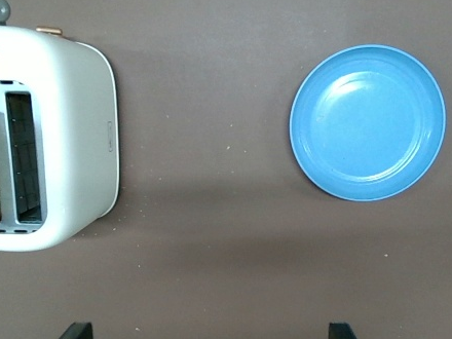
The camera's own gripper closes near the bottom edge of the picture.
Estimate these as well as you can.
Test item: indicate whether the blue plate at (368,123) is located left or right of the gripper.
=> right
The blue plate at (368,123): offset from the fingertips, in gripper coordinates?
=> right by 18.2 cm; up by 10.4 cm; forward by 37.1 cm
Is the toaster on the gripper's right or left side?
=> left
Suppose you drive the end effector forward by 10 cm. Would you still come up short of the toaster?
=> yes
